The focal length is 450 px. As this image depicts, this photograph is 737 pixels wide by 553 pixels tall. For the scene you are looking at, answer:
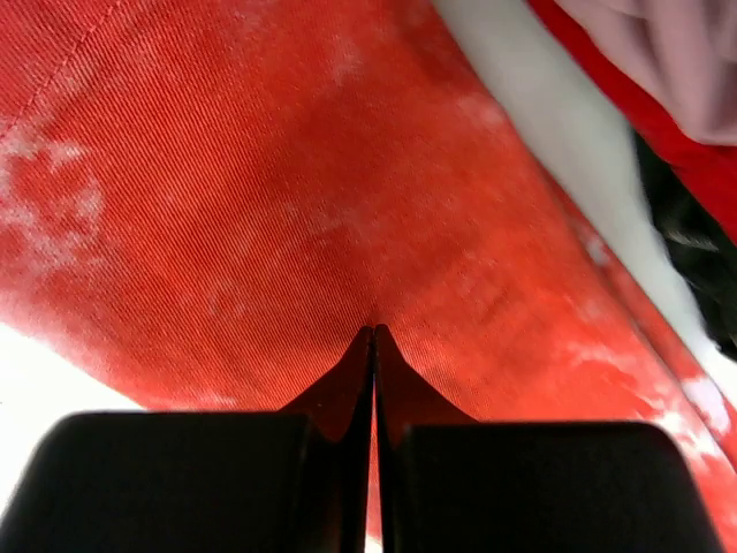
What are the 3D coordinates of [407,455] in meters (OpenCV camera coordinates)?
(0.002, 0.014, 0.035)

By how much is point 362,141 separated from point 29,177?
0.082 m

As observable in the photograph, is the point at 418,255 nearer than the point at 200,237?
No

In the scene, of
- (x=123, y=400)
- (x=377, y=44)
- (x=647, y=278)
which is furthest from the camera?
(x=647, y=278)

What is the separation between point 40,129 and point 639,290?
0.203 m

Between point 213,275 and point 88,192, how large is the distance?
0.037 m

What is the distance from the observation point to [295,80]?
11.5cm

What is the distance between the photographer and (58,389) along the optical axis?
13.6 cm

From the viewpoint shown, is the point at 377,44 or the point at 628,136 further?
the point at 628,136

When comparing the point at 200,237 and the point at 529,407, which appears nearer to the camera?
the point at 200,237

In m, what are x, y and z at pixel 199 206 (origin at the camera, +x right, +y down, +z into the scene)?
(-0.046, -0.019, 0.119)

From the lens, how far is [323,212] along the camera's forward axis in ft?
0.432

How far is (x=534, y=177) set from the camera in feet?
0.483

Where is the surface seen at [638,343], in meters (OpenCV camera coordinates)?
(0.111, 0.027, 0.188)

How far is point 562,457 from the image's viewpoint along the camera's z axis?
3.2cm

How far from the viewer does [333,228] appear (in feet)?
0.442

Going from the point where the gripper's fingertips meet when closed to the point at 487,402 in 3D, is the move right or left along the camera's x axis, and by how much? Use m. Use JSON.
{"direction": "right", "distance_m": 0.047}

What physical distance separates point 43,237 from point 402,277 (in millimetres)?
99

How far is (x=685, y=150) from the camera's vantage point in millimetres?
116

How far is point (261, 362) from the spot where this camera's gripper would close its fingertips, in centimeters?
3.5

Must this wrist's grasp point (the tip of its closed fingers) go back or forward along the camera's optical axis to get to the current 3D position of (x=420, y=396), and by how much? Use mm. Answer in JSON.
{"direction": "back", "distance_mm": 62}

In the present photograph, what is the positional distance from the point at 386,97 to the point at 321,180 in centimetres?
2.9

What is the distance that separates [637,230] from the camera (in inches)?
6.63

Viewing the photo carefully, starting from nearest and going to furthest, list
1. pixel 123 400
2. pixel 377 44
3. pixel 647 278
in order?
pixel 377 44 < pixel 123 400 < pixel 647 278

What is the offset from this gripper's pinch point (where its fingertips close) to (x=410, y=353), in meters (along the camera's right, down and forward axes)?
(0.014, 0.008, 0.012)

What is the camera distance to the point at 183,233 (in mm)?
121

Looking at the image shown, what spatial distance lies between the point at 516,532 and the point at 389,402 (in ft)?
0.186
